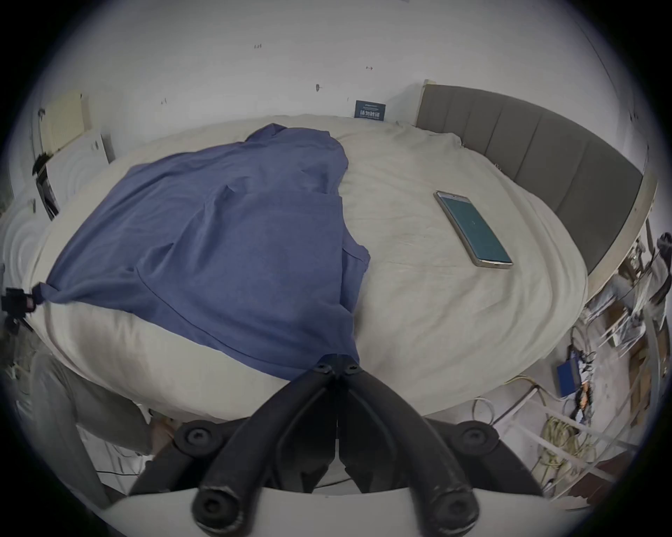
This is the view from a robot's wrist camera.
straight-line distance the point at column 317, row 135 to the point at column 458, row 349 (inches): 18.6
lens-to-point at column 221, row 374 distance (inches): 4.6
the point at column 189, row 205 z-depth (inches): 8.7
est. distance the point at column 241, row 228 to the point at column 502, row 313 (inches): 11.3
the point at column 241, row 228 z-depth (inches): 7.0
